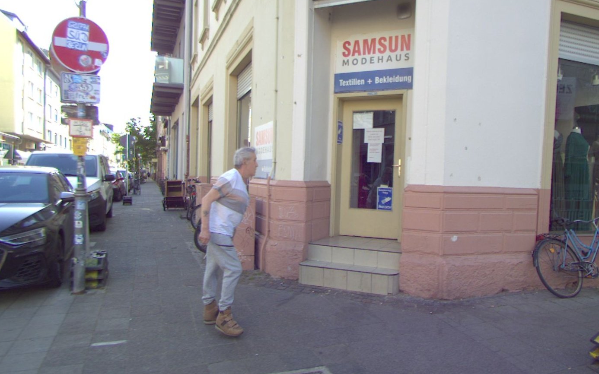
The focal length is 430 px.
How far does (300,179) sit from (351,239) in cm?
139

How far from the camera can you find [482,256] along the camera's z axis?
16.4 feet

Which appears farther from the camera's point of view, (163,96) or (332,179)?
(163,96)

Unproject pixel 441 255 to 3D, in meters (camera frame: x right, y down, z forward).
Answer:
(1.61, 0.75, 4.80)

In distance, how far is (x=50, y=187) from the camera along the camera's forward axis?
15.7 feet

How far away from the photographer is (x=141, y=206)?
15.4 metres

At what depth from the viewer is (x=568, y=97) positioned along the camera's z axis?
7.49 metres

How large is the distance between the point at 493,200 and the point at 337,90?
260 centimetres

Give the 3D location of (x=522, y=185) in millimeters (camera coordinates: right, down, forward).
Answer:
(2776, -12, 5262)

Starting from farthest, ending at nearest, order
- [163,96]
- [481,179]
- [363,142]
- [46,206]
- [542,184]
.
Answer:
1. [163,96]
2. [363,142]
3. [542,184]
4. [481,179]
5. [46,206]

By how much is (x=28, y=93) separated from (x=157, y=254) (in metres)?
42.7

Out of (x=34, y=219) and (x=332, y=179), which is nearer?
(x=34, y=219)

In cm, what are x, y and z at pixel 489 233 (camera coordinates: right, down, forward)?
(228, 54, 507)

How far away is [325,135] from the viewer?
6349 mm

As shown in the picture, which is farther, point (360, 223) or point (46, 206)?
point (360, 223)

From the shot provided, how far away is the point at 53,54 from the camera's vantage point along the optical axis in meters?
4.61

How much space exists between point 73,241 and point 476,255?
4697mm

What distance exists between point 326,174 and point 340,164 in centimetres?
31

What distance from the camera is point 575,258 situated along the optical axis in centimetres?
524

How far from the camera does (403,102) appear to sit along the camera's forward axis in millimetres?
5849

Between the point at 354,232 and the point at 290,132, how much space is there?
6.00 ft

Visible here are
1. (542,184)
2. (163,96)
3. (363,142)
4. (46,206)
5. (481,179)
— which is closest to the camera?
(46,206)

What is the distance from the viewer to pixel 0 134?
31.9m
